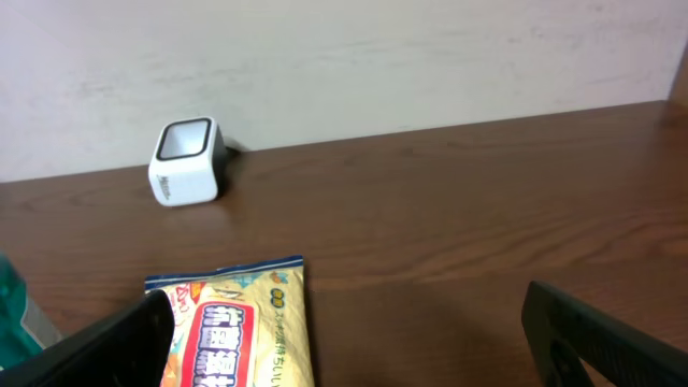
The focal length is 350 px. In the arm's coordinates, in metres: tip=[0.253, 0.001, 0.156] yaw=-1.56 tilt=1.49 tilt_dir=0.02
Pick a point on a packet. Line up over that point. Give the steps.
Packet: at (240, 339)
Going straight down, the gripper lands: below the picture
Offset right in the picture ≈ -0.085 m
Offset up in the picture ≈ 0.090 m
Picture right, in the arm's axes = (cos(yaw), sin(yaw)) = (cos(-1.56), sin(-1.56)) = (0.011, -1.000)
Picture up, in the arm's axes = (-sin(yaw), cos(yaw)) = (1.000, 0.011)
Move = offset right * picture right + offset up * picture up = -0.085 * (0.011, -1.000) + 0.090 * (1.000, 0.011) = (0.089, 0.086) m
Goal = tip + move = (0.253, 0.001) + (0.089, 0.086) = (0.342, 0.087) m
Distance to move = sqrt(0.089^2 + 0.086^2) = 0.124 m
Already lined up (within 0.02 m)? 0.124 >= 0.02, so no
